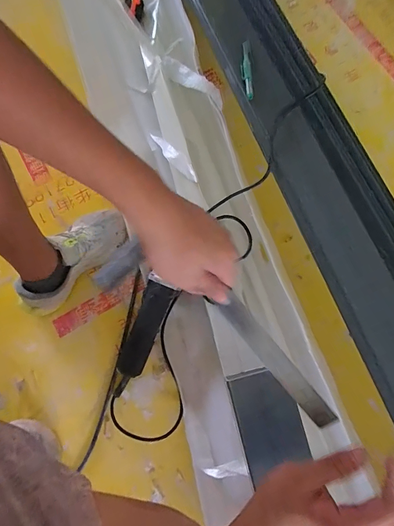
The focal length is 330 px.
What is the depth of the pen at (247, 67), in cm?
66.3
